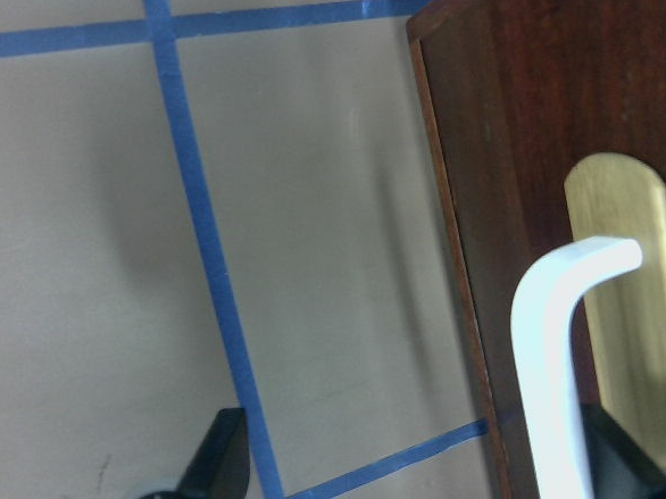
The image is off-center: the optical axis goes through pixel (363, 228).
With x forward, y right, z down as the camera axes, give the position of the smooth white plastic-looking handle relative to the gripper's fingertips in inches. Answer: -1.1, 1.4, -1.7
